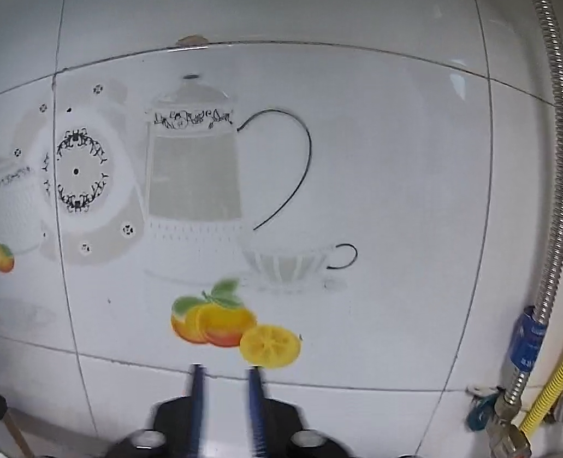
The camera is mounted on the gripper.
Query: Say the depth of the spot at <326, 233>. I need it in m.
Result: I'd say 0.22m.
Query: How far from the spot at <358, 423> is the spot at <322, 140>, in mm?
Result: About 227mm apart.
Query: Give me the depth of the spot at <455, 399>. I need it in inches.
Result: Close to 10in.
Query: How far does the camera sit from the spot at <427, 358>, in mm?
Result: Estimated at 237mm.
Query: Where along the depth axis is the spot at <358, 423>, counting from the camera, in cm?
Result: Maybe 25cm.
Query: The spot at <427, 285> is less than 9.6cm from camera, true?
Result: no
